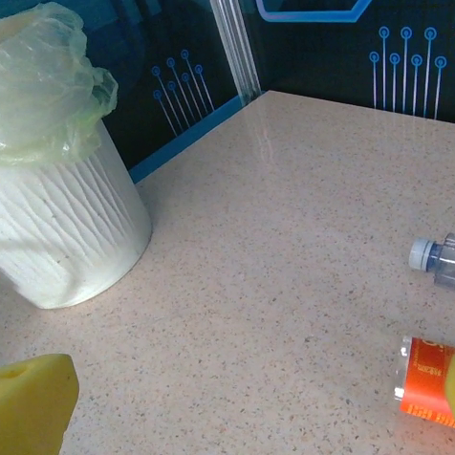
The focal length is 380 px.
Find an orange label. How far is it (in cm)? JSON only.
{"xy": [423, 400], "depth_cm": 26.7}
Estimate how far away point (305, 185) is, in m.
0.557
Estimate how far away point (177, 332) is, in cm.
42.8
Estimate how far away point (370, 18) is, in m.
0.579
